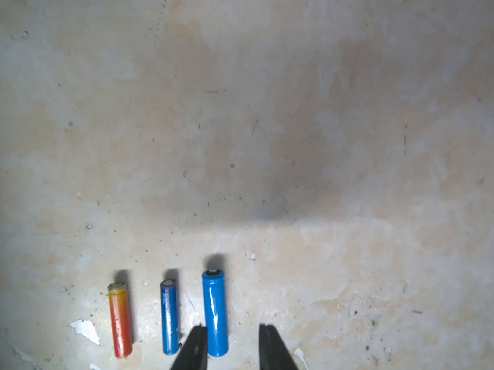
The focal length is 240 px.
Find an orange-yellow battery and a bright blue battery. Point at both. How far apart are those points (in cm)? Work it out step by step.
Orange-yellow battery: pixel (119, 306), depth ≈ 13.8 cm
Bright blue battery: pixel (213, 276), depth ≈ 14.1 cm
Offset in the image plane ≈ 5.7 cm
Depth offset = 14.1 - 13.8 = 0.3 cm
Distance = sqrt(offset in the image plane^2 + depth offset^2) = sqrt(5.7^2 + 0.3^2) = 5.7 cm
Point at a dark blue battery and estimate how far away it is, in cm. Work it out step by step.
Location: (168, 286)
Edges: (168, 279), (171, 354)
Size in the image = sqrt((171 - 168)^2 + (354 - 279)^2) = 75 px
Physical size ≈ 4.3 cm
Depth = focal length * physical size / size in the image = 240 * 4.3 / 75 = 13.8 cm
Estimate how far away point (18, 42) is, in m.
0.126
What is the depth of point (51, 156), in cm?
13.4
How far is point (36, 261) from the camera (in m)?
0.140
